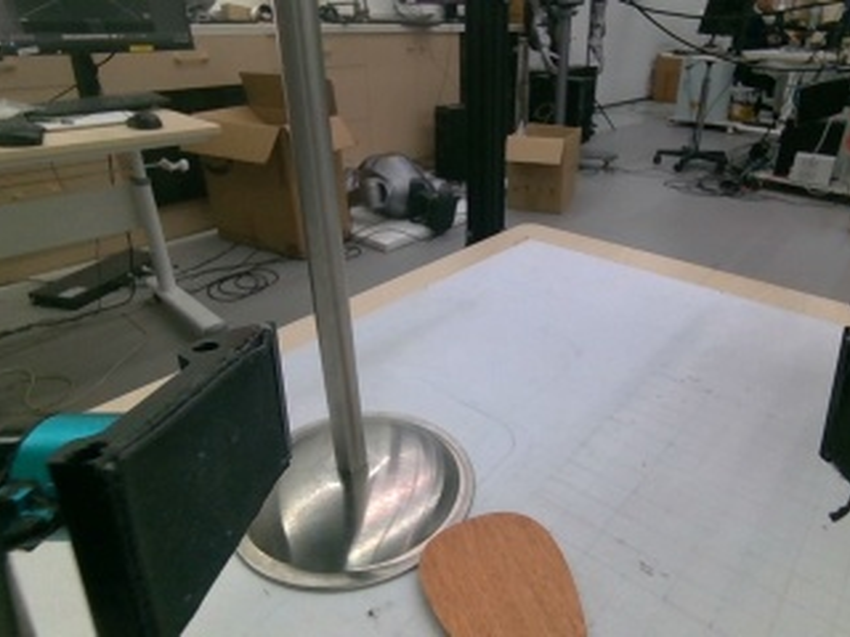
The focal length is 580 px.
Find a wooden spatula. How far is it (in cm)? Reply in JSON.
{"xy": [495, 574], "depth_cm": 29.8}
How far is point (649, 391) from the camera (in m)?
0.461
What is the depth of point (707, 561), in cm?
31.8
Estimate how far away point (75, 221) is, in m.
1.709
